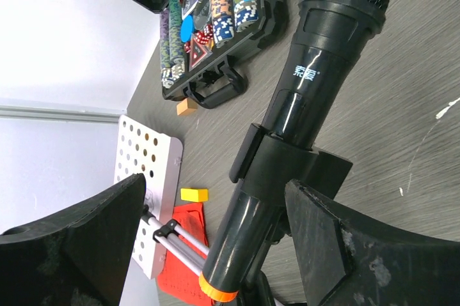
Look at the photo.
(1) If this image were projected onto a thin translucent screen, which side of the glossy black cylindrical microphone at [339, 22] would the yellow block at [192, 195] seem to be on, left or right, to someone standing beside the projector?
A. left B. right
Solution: A
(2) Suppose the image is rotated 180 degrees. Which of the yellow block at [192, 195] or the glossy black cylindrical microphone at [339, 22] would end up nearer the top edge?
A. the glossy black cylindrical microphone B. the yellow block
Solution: B
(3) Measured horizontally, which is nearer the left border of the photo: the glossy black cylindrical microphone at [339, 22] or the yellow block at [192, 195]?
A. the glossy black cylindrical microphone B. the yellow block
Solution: B
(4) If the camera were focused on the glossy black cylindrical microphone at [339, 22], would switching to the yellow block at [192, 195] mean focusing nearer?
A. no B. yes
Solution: A
